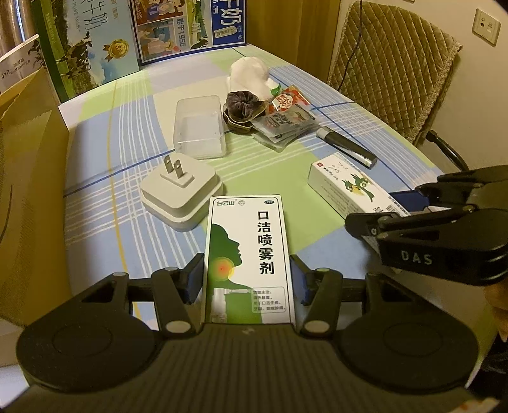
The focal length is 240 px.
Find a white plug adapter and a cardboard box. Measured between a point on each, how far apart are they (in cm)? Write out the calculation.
White plug adapter: at (177, 191), depth ~ 19.1 cm
Cardboard box: at (247, 284), depth ~ 13.4 cm
Difference in the image plane ~ 8.2 cm
Depth difference = 19.1 - 13.4 = 5.7 cm
Total distance = sqrt(difference in the image plane**2 + depth difference**2) = sqrt(8.2**2 + 5.7**2) = 10.0 cm
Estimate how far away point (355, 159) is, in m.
0.260
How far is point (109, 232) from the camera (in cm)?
19.6
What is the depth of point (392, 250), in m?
0.117
